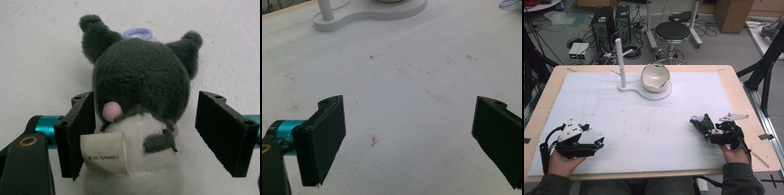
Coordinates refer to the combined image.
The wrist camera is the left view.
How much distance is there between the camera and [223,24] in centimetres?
17.9

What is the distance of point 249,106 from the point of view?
13.7 centimetres

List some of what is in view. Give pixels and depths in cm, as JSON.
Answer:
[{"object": "plush", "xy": [139, 81], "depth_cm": 7.3}]

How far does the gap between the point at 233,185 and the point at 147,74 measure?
0.098 m

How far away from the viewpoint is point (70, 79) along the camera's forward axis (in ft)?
0.487

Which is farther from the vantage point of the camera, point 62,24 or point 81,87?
point 62,24

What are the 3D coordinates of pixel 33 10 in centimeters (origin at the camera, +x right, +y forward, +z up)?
(-10.4, 18.7, 9.3)

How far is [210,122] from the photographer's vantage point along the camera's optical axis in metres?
0.088

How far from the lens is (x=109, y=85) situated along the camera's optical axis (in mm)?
76

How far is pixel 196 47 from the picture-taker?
106mm

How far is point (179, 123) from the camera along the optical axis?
0.435ft

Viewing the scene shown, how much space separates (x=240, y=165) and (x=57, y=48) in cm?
16.4

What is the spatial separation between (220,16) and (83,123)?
0.598 ft

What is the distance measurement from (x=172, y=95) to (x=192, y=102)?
0.070 meters

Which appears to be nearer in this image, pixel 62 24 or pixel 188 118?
pixel 188 118

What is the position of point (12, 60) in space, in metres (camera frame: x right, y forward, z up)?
(-0.105, 0.156, 0.033)

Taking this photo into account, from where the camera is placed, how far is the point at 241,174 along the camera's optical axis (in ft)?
0.231

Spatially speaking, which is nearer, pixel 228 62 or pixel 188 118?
pixel 188 118
